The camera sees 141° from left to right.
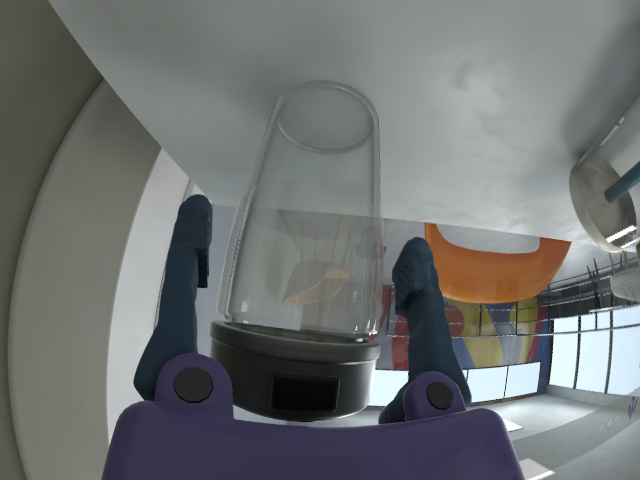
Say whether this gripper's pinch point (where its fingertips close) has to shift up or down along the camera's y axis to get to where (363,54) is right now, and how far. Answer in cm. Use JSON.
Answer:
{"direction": "up", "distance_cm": 9.0}

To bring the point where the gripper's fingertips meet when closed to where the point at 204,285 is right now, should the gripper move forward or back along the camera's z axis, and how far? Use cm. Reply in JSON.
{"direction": "back", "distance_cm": 3.6}

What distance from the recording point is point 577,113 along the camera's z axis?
9.1cm

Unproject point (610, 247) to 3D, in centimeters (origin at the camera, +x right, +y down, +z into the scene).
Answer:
(19.5, 0.5, 9.5)

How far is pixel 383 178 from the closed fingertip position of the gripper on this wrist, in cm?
11.1

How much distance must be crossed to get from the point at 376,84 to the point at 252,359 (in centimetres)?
14.2

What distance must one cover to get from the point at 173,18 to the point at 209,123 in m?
0.087

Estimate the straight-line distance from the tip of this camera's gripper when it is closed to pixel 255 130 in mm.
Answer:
94

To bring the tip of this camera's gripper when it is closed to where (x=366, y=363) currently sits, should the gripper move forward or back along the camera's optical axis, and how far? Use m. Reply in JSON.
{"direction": "back", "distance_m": 0.046}

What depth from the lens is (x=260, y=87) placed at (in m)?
0.132

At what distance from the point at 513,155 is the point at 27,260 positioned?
702 mm

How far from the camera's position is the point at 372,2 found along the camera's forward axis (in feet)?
0.250

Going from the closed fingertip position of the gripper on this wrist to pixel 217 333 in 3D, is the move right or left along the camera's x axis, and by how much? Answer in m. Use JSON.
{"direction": "left", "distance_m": 0.033}

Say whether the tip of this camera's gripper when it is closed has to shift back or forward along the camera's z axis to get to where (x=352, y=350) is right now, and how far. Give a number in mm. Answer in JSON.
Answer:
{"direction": "back", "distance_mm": 52}

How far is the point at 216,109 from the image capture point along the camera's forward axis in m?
0.151

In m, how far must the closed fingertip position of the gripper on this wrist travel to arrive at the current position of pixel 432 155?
0.113

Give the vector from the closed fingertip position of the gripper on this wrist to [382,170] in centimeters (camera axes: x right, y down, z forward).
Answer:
(5.6, -5.5, 6.7)

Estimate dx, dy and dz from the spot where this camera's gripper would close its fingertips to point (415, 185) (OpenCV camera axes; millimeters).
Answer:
(90, -47, 80)

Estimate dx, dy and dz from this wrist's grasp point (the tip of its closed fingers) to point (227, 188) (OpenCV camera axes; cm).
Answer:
(-9.4, -5.4, 12.8)

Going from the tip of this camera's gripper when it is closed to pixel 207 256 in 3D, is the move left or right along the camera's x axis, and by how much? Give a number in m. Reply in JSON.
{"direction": "left", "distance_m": 0.039}
